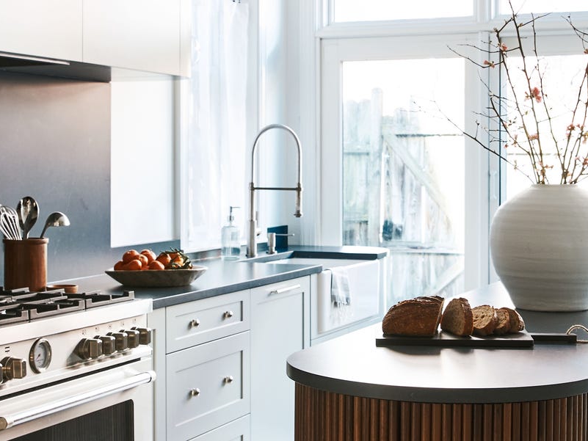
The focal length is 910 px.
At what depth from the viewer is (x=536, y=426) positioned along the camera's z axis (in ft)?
5.53

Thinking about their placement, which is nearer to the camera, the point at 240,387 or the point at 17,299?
the point at 17,299

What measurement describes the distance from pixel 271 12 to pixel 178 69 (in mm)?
1991

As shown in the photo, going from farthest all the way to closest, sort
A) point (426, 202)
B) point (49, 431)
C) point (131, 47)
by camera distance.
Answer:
point (426, 202)
point (131, 47)
point (49, 431)

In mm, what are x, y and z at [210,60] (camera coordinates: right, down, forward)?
(-407, -778, 4390)

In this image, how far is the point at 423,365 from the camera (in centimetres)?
185

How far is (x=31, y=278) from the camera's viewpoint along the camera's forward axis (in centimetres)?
284

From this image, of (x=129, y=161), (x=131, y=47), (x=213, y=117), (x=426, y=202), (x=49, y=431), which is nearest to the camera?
(x=49, y=431)

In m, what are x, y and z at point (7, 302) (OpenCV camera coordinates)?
(-0.79, 0.23, 2.48)

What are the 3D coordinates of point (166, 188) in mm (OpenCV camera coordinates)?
(-564, -140, 3985)

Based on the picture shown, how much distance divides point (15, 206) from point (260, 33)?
2184mm

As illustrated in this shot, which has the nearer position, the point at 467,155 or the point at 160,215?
the point at 160,215

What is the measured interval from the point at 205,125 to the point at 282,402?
4.50 feet

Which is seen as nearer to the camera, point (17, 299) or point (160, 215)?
point (17, 299)

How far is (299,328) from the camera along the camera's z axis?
392cm

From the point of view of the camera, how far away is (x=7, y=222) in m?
2.89

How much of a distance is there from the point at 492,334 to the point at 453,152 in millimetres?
3180

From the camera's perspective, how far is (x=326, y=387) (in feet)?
5.67

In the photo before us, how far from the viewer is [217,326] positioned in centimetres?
321

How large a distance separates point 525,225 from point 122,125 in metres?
1.77

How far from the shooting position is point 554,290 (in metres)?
2.60

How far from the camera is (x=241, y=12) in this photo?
4.69 meters

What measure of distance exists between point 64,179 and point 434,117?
2558 millimetres
